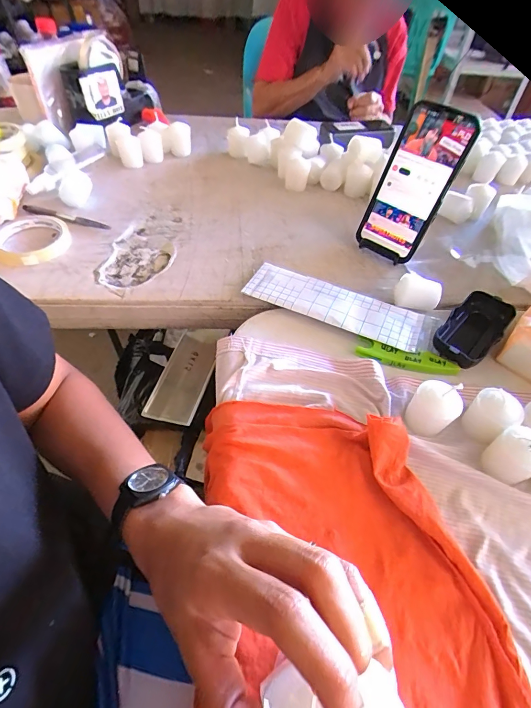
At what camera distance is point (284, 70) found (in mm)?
1001

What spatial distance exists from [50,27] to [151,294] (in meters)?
0.570

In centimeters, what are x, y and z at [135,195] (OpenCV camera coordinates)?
(-20.2, -24.6, 57.0)

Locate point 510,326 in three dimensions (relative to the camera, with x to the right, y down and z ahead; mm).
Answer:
(263, -30, 395)

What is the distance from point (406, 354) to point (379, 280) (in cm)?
13.2

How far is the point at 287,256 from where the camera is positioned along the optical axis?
482mm

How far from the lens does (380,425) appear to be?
29.5 centimetres

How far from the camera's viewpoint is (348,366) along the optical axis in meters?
0.367

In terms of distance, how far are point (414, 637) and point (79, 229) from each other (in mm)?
559

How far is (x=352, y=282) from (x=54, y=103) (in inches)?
23.93

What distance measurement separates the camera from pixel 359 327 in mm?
399

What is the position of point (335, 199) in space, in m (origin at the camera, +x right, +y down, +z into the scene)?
(0.112, -0.247, 0.589)

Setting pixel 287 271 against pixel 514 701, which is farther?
pixel 287 271

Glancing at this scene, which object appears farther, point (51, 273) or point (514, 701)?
point (51, 273)

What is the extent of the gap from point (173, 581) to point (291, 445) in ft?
0.524

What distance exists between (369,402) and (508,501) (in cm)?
13.4

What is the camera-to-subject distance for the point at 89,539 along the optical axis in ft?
1.140

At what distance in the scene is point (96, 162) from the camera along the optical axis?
24.15 inches

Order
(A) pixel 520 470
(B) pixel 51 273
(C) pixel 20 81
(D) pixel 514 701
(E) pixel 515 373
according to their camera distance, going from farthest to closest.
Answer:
(C) pixel 20 81 → (B) pixel 51 273 → (E) pixel 515 373 → (A) pixel 520 470 → (D) pixel 514 701

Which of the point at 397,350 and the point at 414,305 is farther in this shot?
the point at 414,305

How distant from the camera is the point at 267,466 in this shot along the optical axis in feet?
1.006

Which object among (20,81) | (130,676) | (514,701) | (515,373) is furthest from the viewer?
(20,81)

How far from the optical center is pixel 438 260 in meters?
0.506
